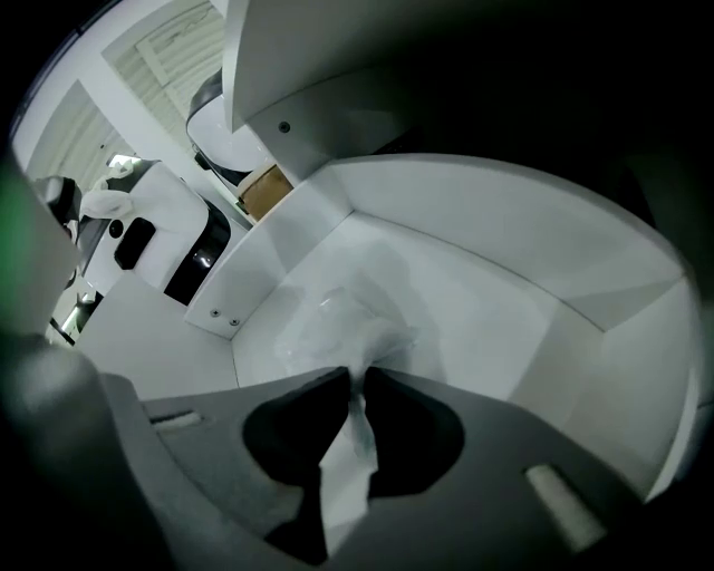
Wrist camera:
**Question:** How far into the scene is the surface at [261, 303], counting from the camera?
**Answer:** 0.24 m

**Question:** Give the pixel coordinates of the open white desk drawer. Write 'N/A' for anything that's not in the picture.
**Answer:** [503, 279]

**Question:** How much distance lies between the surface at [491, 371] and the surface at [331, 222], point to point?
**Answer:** 0.26 m

